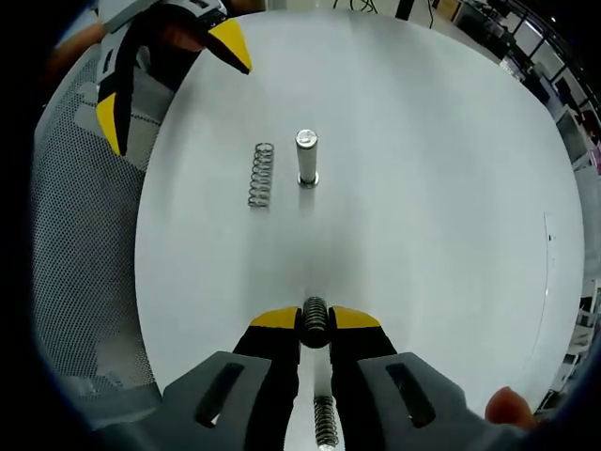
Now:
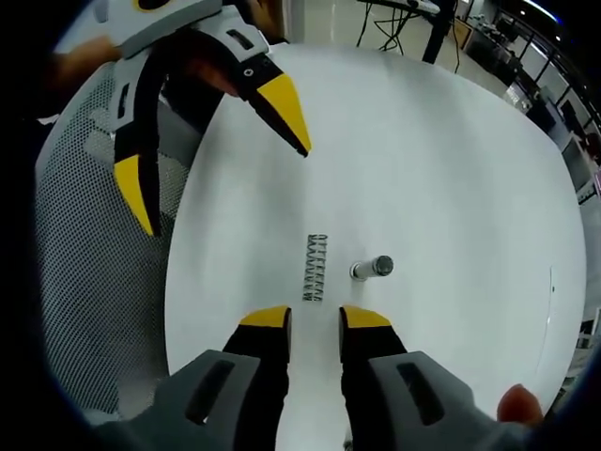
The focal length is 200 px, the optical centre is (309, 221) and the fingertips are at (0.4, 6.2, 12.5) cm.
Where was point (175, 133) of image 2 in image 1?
[150, 95]
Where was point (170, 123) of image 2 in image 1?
[146, 87]
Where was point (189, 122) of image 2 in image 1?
[162, 83]
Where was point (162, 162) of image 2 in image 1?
[137, 122]
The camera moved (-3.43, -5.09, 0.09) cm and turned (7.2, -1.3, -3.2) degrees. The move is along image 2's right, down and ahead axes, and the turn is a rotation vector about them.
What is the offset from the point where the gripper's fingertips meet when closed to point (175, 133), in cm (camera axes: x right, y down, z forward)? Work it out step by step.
Match in image 1: (150, 95)
Lens distortion: too large to triangulate
Estimated depth ≈ 18.4 cm
Right of the camera ≈ -16.2 cm
Down from the camera ≈ -10.6 cm
From the fingertips = (right, down, depth) - fingertips = (-16.2, -10.6, 18.4) - (0.4, 6.2, 12.5) = (-16.6, -16.8, 5.9) cm
Between the fingers? no
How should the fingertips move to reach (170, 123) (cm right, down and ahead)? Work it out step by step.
Match in image 1: (146, 87)
Lens distortion: too large to triangulate
Estimated depth ≈ 17.3 cm
Right of the camera ≈ -16.5 cm
Down from the camera ≈ -11.7 cm
From the fingertips = (right, down, depth) - fingertips = (-16.5, -11.7, 17.3) - (0.4, 6.2, 12.5) = (-16.9, -17.9, 4.8) cm
Between the fingers? no
